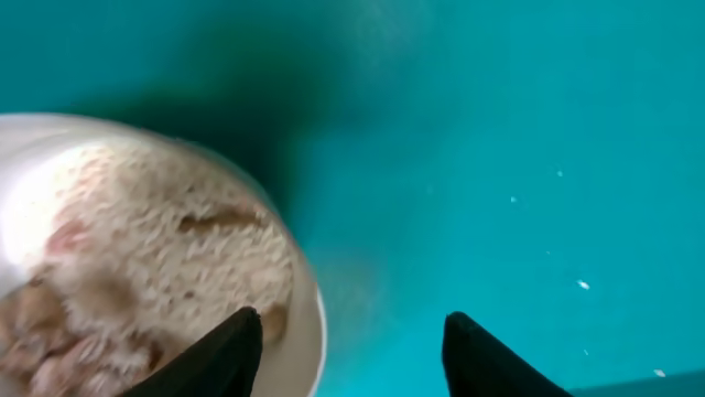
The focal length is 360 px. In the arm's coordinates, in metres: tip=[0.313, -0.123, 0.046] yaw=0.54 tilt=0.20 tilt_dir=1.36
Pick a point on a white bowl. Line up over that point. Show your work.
White bowl: pixel (38, 136)
Where the gripper would land: (334, 244)
Offset right in the picture ≈ -0.092 m
Offset up in the picture ≈ 0.046 m
Picture right, in the arm's axes = (cos(yaw), sin(yaw)) = (cos(0.54), sin(0.54)) = (0.858, 0.514)
Picture up, in the arm's axes = (-sin(yaw), cos(yaw)) = (-0.514, 0.858)
Move = offset right × picture right + offset up × picture up = -0.092 × (0.858, 0.514) + 0.046 × (-0.514, 0.858) = (-0.103, -0.008) m
Goal = tip + move = (0.313, -0.123) + (-0.103, -0.008) = (0.210, -0.131) m
Distance to move = √((-0.103)² + (-0.008)²) = 0.103 m
Lined up already (within 0.02 m)? 0.103 ≥ 0.02, so no
